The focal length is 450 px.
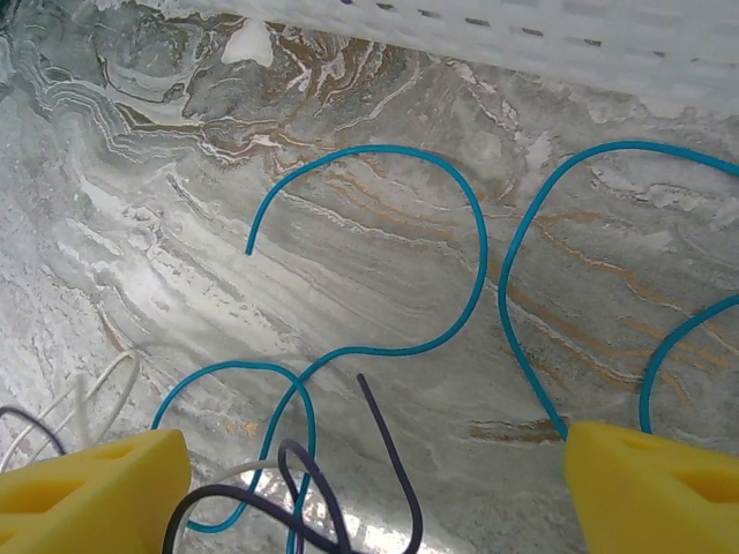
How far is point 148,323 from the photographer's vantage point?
15.3 cm

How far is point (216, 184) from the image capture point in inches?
5.93

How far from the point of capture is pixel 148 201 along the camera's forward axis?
6.30 inches

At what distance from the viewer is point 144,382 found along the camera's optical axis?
150 millimetres

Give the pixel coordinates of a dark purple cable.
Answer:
[400,472]

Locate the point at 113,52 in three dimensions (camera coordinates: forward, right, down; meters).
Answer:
(0.176, -0.102, -0.089)

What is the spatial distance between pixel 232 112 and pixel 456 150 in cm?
7.9

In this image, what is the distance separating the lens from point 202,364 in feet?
0.470

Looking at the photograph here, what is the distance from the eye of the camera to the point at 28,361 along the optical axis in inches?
6.69

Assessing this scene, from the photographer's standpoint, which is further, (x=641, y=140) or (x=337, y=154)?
(x=337, y=154)

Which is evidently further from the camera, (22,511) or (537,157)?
(537,157)

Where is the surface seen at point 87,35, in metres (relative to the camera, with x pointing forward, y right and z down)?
(0.183, -0.116, -0.099)

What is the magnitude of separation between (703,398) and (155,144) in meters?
0.181

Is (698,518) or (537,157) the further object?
(537,157)

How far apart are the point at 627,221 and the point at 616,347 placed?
0.101ft

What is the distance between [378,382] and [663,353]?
0.227 feet

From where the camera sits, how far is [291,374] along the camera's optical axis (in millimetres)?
132

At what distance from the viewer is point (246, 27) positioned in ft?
0.509
